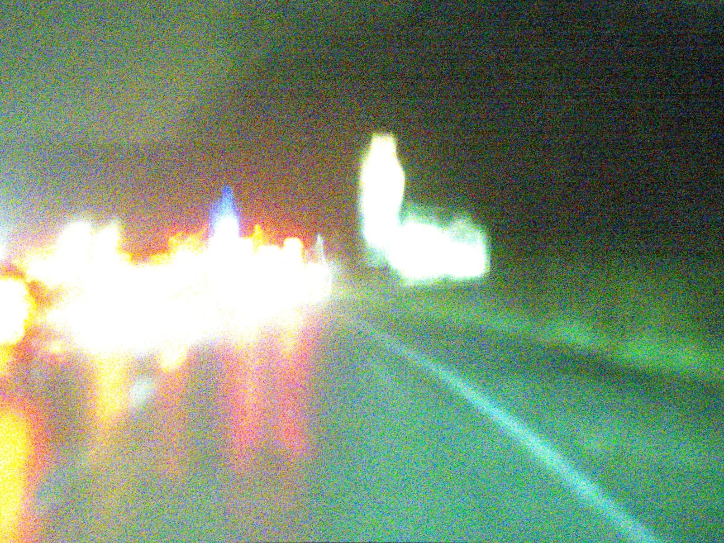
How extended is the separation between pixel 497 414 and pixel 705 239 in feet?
39.1

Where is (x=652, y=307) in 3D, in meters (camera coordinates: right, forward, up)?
(4.79, 25.65, -0.59)

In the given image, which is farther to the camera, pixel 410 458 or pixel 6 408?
pixel 6 408

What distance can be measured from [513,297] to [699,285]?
1272 cm

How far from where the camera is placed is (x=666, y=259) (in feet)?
85.8

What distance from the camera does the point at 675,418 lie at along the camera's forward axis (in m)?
15.2

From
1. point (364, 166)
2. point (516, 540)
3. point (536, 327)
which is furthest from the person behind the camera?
point (364, 166)

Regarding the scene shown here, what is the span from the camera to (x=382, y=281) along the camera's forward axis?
39.0 m

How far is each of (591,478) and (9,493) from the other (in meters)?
3.90

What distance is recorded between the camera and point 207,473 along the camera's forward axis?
10406mm

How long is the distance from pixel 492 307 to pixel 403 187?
5.02 meters

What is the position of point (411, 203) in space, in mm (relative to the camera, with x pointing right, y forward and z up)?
(1320, 41523, 1812)

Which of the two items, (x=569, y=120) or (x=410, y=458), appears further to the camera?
(x=569, y=120)

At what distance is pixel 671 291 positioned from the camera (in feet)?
85.0

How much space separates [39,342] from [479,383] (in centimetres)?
511

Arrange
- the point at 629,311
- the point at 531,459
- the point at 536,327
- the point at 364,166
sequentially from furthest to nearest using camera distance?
the point at 364,166 → the point at 536,327 → the point at 629,311 → the point at 531,459

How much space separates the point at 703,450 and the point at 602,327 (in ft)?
51.7

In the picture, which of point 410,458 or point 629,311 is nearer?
point 410,458

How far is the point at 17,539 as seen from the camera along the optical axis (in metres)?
8.01

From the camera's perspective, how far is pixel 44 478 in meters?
10.2

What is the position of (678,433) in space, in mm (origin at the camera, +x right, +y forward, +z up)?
(2697, 13255, -1373)

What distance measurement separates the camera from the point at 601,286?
1163 inches

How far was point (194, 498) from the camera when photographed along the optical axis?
9491 millimetres
